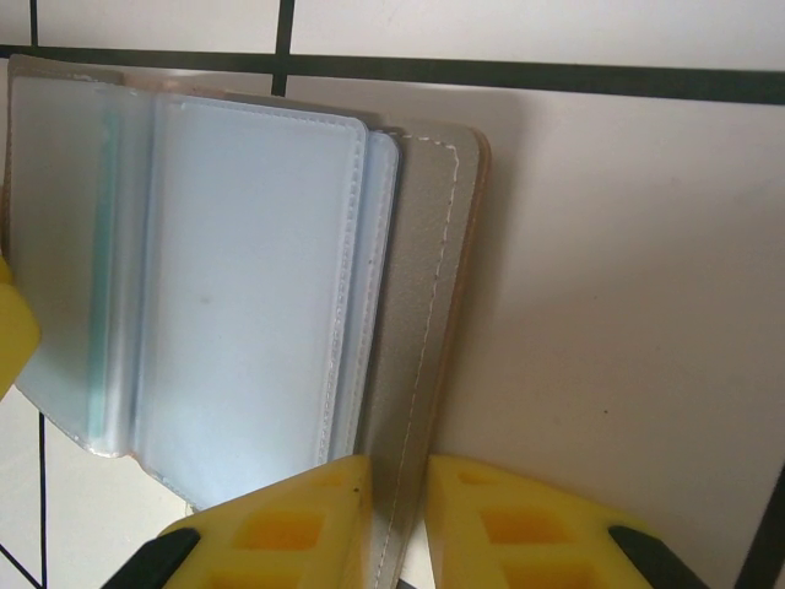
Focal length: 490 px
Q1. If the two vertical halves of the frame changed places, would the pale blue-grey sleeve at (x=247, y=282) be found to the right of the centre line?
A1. yes

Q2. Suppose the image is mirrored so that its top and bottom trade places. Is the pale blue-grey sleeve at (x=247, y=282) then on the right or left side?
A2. left

